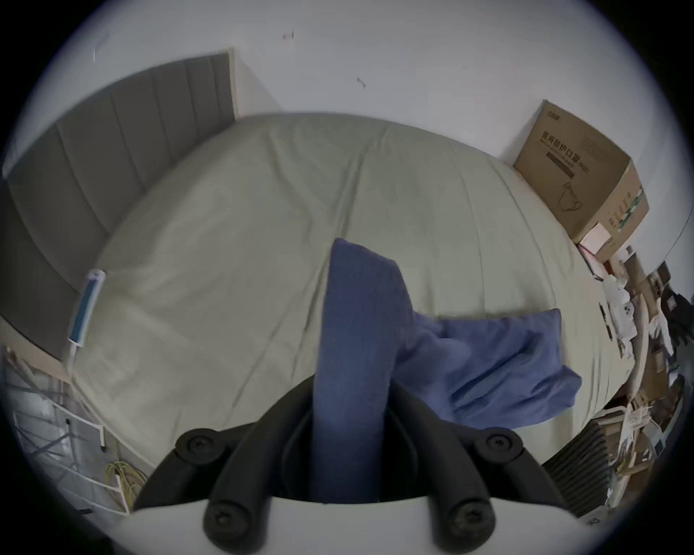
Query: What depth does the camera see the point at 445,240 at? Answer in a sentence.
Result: The point at 445,240 appears at a camera distance of 0.353 m.
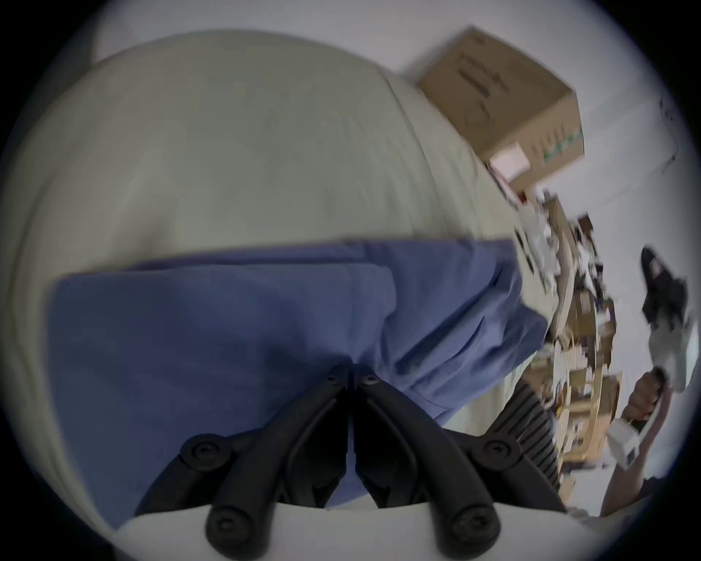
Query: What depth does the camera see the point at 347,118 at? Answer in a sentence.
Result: The point at 347,118 appears at a camera distance of 0.187 m.
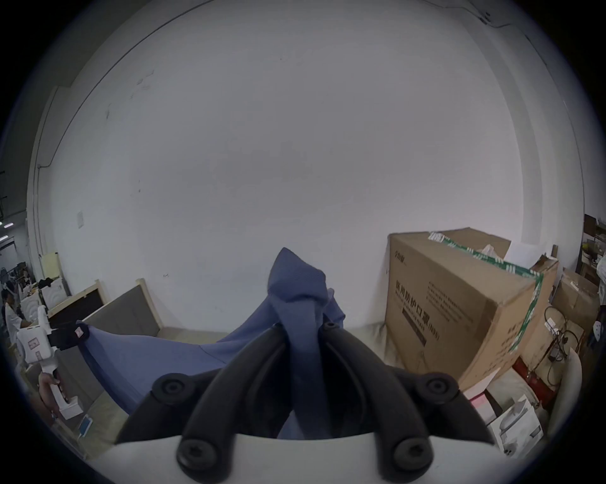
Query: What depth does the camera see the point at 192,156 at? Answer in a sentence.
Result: The point at 192,156 appears at a camera distance of 0.714 m.
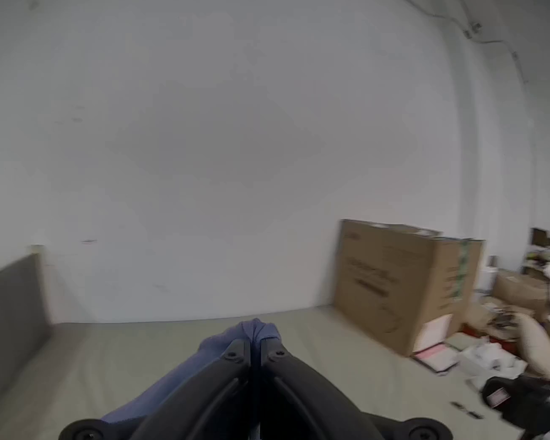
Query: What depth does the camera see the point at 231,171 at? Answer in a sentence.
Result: The point at 231,171 appears at a camera distance of 1.055 m.
